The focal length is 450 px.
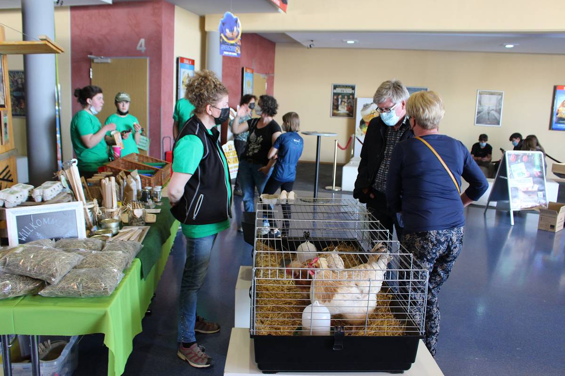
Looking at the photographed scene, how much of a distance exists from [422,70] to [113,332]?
36.4ft

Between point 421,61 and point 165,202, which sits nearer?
point 165,202

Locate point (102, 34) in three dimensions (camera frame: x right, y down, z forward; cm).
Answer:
(-279, -240, 692)

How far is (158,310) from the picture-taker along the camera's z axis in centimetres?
323

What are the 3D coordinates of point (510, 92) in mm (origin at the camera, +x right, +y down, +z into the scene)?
(5742, -2400, 11203)

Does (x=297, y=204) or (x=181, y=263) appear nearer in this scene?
(x=297, y=204)

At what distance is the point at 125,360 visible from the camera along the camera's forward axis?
1979mm

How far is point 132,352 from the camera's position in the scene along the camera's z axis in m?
2.67

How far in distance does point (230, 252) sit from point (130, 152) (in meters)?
1.41

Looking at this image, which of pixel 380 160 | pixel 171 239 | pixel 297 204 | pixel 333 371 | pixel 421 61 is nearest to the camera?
pixel 333 371

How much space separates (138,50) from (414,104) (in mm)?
5692

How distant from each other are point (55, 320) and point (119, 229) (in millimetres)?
944

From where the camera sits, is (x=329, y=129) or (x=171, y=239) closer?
(x=171, y=239)

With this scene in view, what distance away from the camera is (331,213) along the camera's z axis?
6.72 ft

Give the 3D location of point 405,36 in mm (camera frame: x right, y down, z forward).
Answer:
(2509, -3085, 9070)

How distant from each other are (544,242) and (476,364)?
348 cm

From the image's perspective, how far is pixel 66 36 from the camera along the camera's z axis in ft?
23.0

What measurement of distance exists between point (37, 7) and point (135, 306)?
4166 mm

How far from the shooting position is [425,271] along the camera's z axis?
144cm

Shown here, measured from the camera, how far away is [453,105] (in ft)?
37.5

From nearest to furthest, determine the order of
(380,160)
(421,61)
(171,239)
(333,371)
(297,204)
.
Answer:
(333,371) < (297,204) < (380,160) < (171,239) < (421,61)

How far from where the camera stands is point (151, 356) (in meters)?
2.63

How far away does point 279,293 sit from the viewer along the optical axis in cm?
146
